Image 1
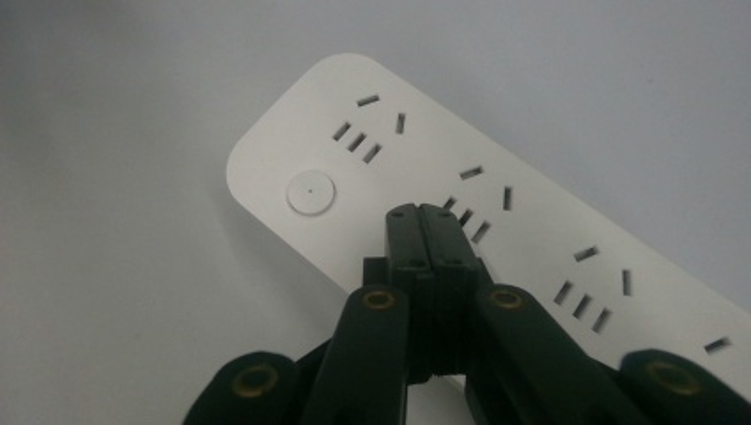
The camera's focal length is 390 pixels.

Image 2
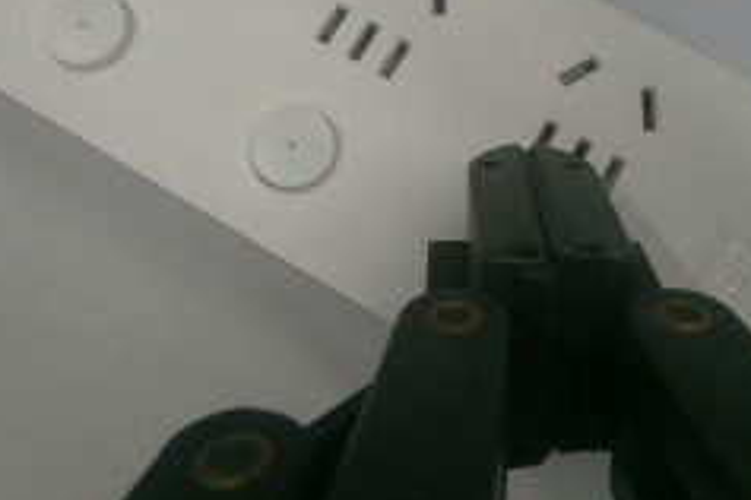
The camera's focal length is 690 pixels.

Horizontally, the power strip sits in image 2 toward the left.
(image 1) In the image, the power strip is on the right.
